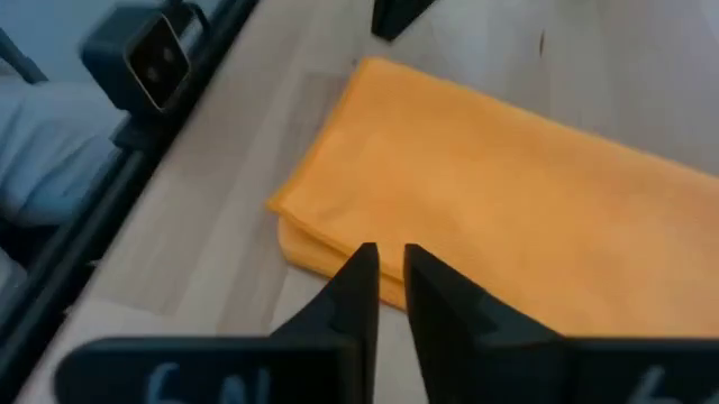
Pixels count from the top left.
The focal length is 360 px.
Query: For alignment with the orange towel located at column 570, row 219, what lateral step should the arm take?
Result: To line the gripper up with the orange towel, it needs to move 0.109 m to the right.
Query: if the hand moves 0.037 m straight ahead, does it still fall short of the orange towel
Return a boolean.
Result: true
